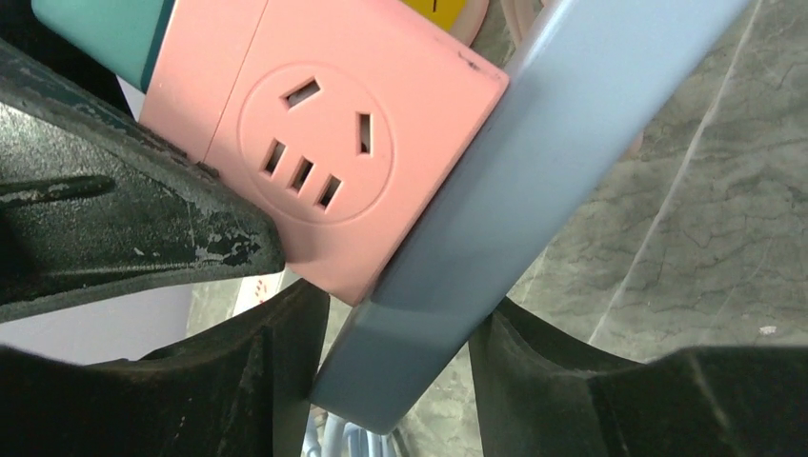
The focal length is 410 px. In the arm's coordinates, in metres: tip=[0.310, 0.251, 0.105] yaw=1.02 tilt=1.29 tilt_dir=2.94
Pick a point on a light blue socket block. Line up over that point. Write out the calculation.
Light blue socket block: pixel (610, 52)
Where the gripper would land: (395, 278)
Error right in the picture ≈ 0.093 m
Error up in the picture ≈ 0.029 m
Picture right, in the arm's axes = (cos(yaw), sin(yaw)) = (cos(1.02), sin(1.02)) = (0.523, 0.852)
Picture up, in the arm's axes = (-sin(yaw), cos(yaw)) = (-0.852, 0.523)
Move = error right · picture right + error up · picture up = 0.093 · (0.523, 0.852) + 0.029 · (-0.852, 0.523) = (0.024, 0.094) m
Goal = tip + move = (0.310, 0.251) + (0.024, 0.094) = (0.334, 0.345) m
Length of the move = √(0.024² + 0.094²) = 0.097 m
Lined up to begin with (within 0.02 m)? 0.097 ≥ 0.02, so no
